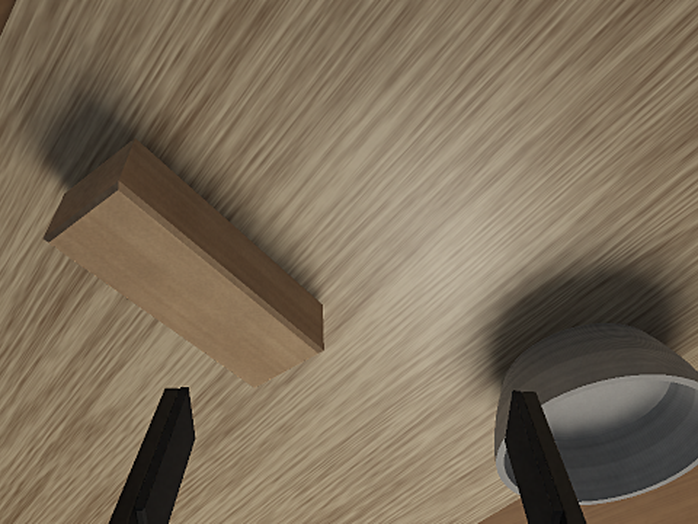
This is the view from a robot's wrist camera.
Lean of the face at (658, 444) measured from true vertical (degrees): 16
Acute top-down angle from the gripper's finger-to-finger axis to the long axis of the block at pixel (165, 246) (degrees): 53
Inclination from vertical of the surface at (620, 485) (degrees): 8
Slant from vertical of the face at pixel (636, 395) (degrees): 90
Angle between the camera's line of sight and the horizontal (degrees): 49
